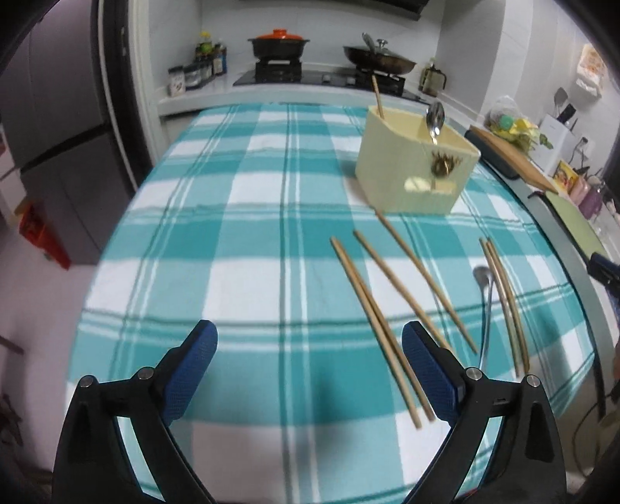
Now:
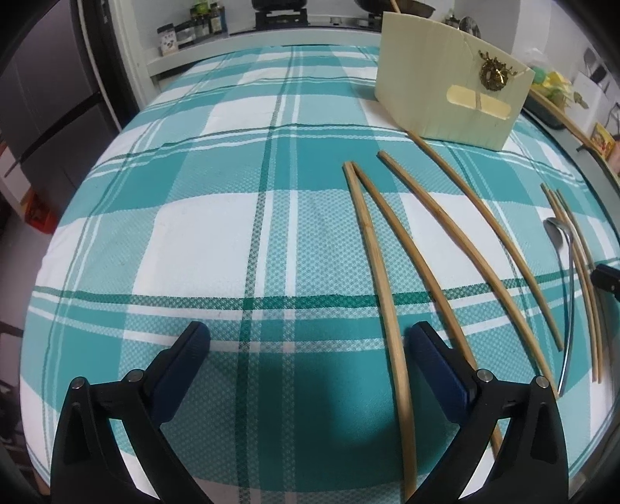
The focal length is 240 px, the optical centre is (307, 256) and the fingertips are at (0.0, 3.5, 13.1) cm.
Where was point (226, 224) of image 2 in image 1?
[263, 279]
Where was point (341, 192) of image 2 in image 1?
[329, 260]
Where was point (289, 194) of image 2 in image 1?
[299, 261]
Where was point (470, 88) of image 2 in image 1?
[423, 178]
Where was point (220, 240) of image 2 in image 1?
[261, 289]
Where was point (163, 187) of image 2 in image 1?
[209, 247]
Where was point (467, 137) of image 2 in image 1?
[421, 209]
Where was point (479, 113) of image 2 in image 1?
[429, 193]
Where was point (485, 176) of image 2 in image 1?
[428, 241]
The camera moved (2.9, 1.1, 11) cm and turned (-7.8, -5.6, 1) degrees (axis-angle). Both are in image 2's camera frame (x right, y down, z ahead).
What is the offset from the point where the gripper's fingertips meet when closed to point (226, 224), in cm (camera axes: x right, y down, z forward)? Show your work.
In image 1: (263, 279)
Lens distortion: small
With the camera's turn undone = (263, 279) rotated by (7.8, 5.6, -1) degrees = (287, 247)
Shift in x = 287 - 226 = 61 px
Pixels from centre = 287 - 307 = -20 px
Depth = (focal length * move right - pixels from centre * move ahead) / shift = (240 * 2.9 - (-20) * 11) / 61 = (696 - (-220)) / 61 = 916 / 61 = 15.0 cm
Right of the camera ~ -5.3 cm
Down from the camera ~ -2.1 cm
From the fingertips = (right, down, depth) - fingertips = (-5.3, -2.1, 15.0) - (0.0, 3.5, 13.1) = (-5.3, -5.6, 1.9) cm
Between the fingers? no
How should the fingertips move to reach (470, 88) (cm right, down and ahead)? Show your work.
In image 1: (423, 178)
Lens distortion: too large to triangulate
Estimated depth ~ 14.2 cm
Right of the camera ~ 15.2 cm
Down from the camera ~ -15.7 cm
From the fingertips = (right, down, depth) - fingertips = (15.2, -15.7, 14.2) - (0.0, 3.5, 13.1) = (15.2, -19.2, 1.1) cm
Between the fingers? no
